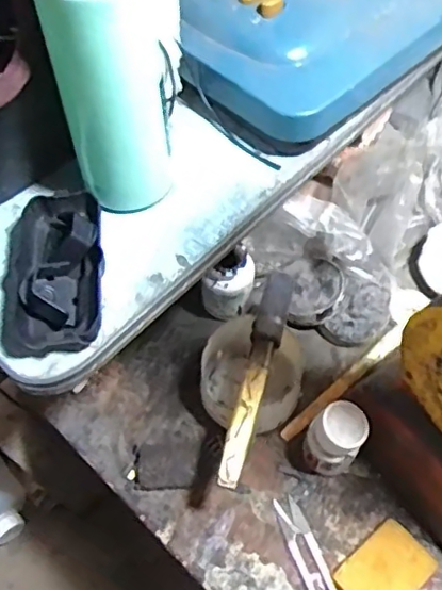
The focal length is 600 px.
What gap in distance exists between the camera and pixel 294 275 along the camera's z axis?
1.965 ft

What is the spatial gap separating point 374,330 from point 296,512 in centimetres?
18.2

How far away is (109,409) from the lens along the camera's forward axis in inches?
21.59

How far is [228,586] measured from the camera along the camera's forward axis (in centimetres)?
47.2

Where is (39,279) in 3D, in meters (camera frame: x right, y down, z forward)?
(-0.112, -0.010, 0.365)

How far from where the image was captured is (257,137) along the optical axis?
0.453m

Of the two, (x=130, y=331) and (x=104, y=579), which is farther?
(x=104, y=579)

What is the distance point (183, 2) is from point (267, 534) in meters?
0.422

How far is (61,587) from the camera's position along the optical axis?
83.9 cm

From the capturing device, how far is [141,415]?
543 millimetres

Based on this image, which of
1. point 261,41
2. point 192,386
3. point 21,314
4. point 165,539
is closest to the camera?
point 21,314

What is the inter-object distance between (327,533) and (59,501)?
495 millimetres

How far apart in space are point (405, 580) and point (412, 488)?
0.232 ft

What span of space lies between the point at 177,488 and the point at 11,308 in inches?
9.02

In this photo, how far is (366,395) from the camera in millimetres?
488

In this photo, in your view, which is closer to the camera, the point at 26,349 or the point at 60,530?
the point at 26,349

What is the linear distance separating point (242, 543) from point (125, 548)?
43.5cm

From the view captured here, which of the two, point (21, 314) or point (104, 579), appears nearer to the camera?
point (21, 314)

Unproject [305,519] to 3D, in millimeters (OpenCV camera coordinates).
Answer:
(70, 187, 499)

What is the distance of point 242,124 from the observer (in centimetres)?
45.7

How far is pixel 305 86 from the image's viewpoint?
43.0 centimetres

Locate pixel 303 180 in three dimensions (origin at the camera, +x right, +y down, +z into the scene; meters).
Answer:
(0.061, -0.085, 0.445)

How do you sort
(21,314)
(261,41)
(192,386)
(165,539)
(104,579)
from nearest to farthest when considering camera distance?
(21,314)
(261,41)
(165,539)
(192,386)
(104,579)
